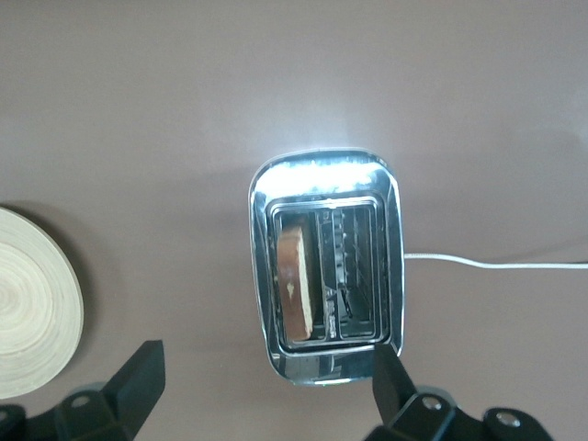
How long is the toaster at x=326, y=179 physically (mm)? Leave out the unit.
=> 251
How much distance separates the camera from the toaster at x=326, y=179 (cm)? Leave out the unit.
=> 35
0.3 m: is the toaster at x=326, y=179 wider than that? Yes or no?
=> no
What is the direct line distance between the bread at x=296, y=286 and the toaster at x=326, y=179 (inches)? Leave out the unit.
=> 4
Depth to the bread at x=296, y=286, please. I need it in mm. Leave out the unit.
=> 319
